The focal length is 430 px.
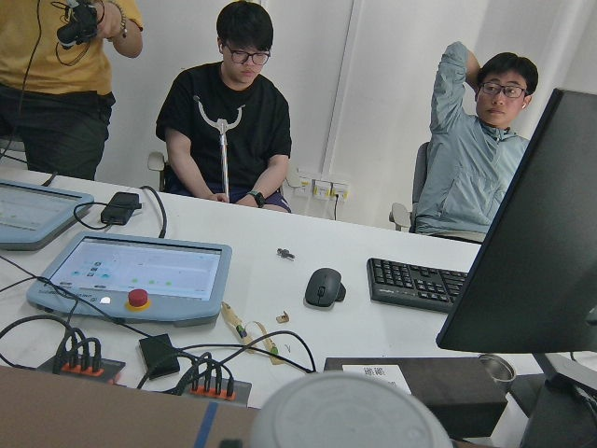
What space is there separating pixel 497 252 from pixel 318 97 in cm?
186.4

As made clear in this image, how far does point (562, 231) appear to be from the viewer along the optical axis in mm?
444

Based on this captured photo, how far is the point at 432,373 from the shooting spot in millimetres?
580

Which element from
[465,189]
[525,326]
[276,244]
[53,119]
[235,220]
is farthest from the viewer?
[465,189]

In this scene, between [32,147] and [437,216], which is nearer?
[32,147]

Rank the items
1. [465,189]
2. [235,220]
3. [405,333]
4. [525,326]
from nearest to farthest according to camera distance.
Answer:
1. [525,326]
2. [405,333]
3. [235,220]
4. [465,189]

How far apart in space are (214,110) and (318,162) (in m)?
0.873

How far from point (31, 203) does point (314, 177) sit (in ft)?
5.260

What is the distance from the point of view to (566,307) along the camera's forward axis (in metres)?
0.509

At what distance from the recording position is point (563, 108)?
1.225ft

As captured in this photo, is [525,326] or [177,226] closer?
[525,326]

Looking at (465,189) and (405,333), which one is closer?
(405,333)

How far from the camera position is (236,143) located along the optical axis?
1607 mm

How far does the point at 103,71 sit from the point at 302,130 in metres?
1.066

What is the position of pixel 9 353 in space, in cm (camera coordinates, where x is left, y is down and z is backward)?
(39.8, 18.0, -59.0)

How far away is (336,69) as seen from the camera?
6.962 ft

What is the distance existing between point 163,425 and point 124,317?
10.60 inches

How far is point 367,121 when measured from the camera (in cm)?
223.3

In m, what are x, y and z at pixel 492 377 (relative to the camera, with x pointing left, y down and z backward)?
(-0.271, 0.217, -0.603)

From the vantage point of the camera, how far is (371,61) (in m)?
2.095

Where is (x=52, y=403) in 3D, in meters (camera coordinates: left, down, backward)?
(0.239, 0.176, -0.417)

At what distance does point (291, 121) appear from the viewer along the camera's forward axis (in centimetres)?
225.3

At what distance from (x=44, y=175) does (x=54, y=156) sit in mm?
286
